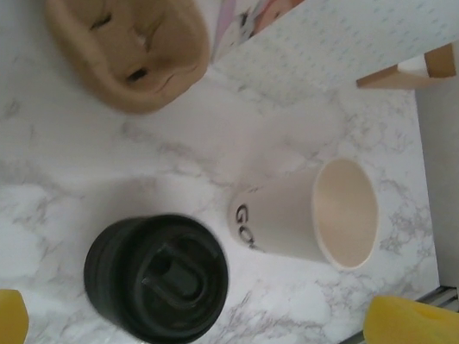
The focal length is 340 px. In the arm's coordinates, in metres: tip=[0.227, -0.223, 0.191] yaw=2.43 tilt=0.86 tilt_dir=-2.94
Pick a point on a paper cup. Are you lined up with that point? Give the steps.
Paper cup: pixel (306, 203)
Where the gripper would land if it went straight down: (53, 270)
Gap right in the image ≈ 0.145 m
Gap up in the image ≈ 0.051 m
Image right, in the arm's axes = (cos(yaw), sin(yaw)) = (cos(2.43), sin(2.43)) = (-0.757, 0.653)
Image up, in the arm's axes = (-sin(yaw), cos(yaw)) = (-0.653, -0.757)
Move = gap right · image right + gap up · image up = 0.145 · (-0.757, 0.653) + 0.051 · (-0.653, -0.757) = (-0.143, 0.056) m
Target = tip + move = (0.227, -0.223) + (-0.143, 0.056) = (0.084, -0.167) m
Length of the move = √((-0.143)² + 0.056²) = 0.154 m
Lined up (within 0.02 m)? 0.154 ≥ 0.02, so no
